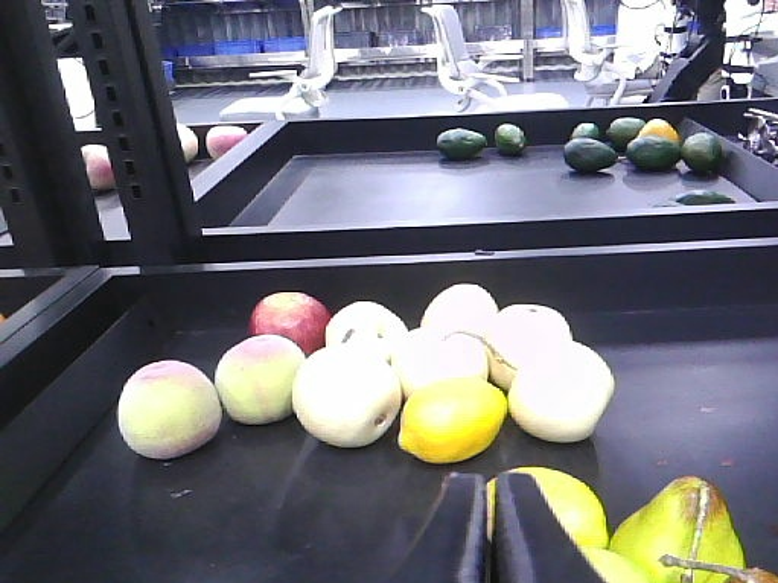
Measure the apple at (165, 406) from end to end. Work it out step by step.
Real size ~ 7.9 cm
Endpoints: (145, 365), (188, 451)
Apparent size = sqrt((188 - 145)**2 + (451 - 365)**2) = 96 px
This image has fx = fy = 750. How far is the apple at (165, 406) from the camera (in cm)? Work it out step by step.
Depth = focal length * real size / apparent size = 750 * 7.9 / 96 = 61.7 cm
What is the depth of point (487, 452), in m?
0.60
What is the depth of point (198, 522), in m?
0.55
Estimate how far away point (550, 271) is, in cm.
81.7
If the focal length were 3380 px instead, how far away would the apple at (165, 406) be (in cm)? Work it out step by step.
Depth = focal length * real size / apparent size = 3380 * 7.9 / 96 = 278.1 cm
